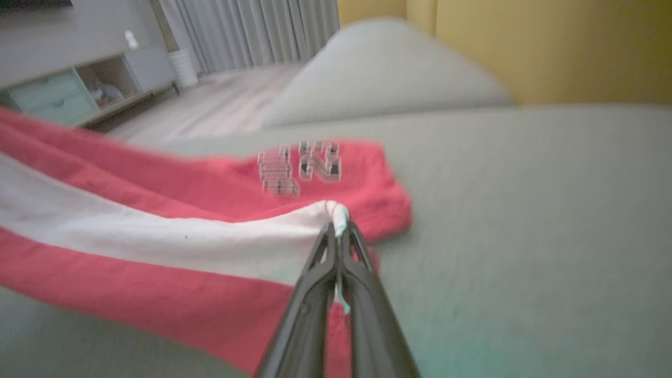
### What's the camera's distance to point (504, 356)? Report lengths in mm. A rough figure will do. Number only.
124

### What's the camera's distance to point (604, 212)? Report lengths in mm. A rough figure will do. Number only.
176

### What's the camera's distance to point (408, 250)? Report lengths in mm. A rough figure will do. Number only.
173

### What's the camera's distance to the shorts near (157, 231)? Report lengths in mm. A rough figure will do. Number only.
138

### What's the camera's distance to point (61, 189)? Report lengths in mm. A rough figure will do. Number only.
143

